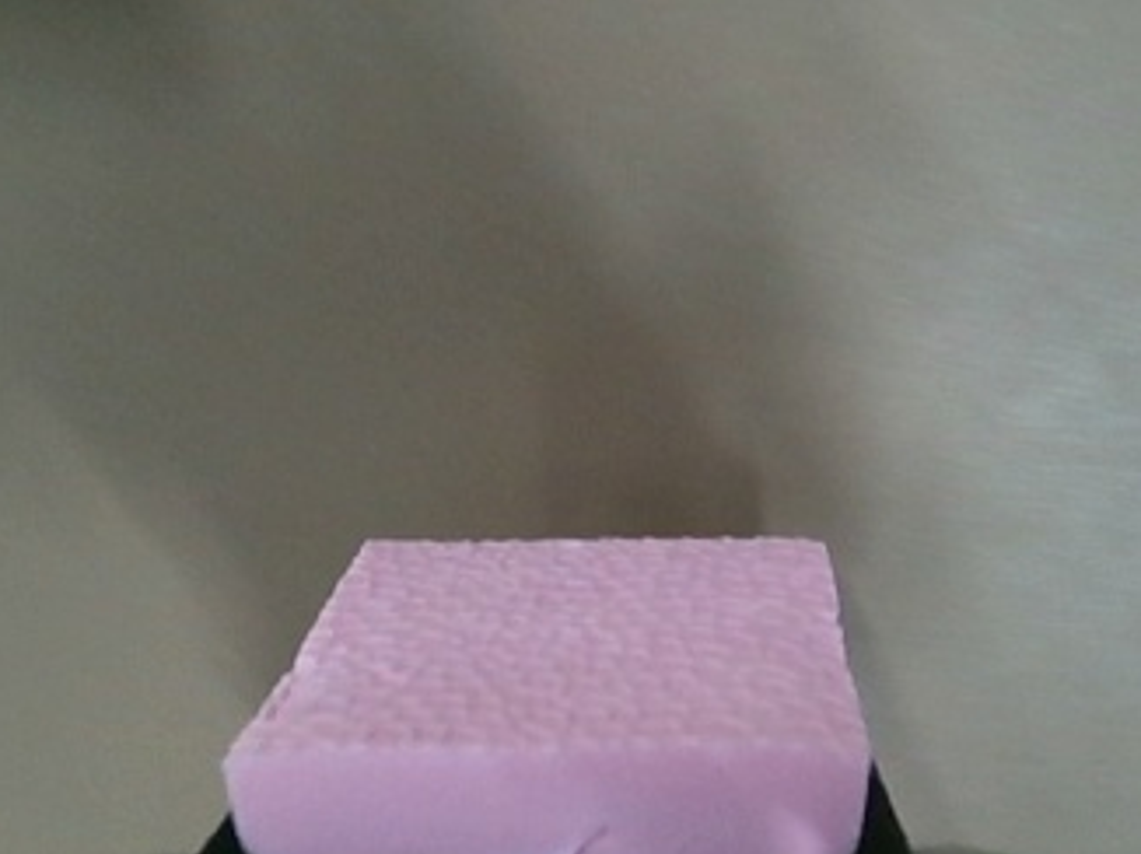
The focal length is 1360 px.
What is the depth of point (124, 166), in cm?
19.2
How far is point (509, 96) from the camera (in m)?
0.188
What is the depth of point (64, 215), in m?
0.194
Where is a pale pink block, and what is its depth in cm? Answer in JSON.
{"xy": [551, 782], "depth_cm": 12.3}
